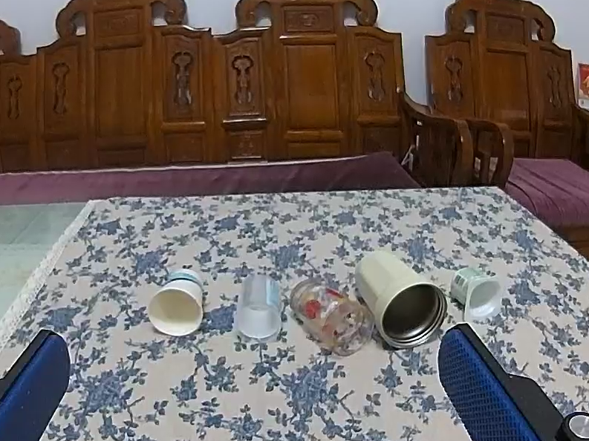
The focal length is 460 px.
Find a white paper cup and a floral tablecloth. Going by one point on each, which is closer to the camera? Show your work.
White paper cup: pixel (176, 304), depth ≈ 56.3 cm
Floral tablecloth: pixel (255, 439), depth ≈ 41.0 cm
Compare the depths: 41.0 < 56.3
Closer to the camera: floral tablecloth
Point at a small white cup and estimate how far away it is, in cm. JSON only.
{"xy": [477, 291], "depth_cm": 55.5}
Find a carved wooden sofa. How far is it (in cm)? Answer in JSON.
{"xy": [165, 98], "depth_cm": 161.5}
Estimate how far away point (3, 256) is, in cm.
77.4
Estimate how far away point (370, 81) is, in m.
1.592
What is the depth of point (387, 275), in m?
0.547
